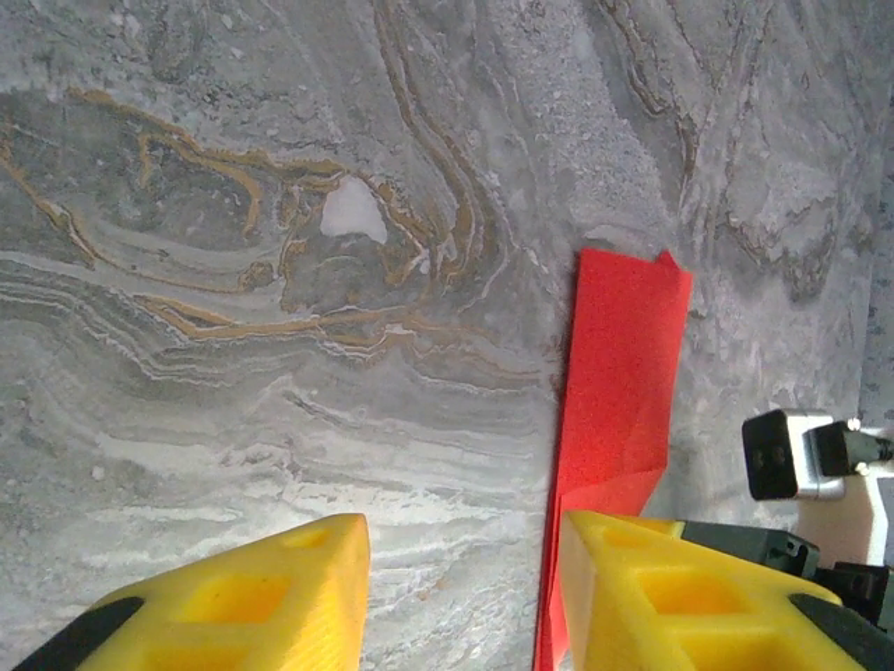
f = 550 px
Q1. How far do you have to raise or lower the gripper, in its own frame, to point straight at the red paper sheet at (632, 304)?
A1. You'd move 2.3 cm down.

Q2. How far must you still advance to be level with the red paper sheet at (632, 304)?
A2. Looks like 16.6 cm.

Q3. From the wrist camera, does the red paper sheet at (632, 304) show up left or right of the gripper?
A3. Confirmed: right.

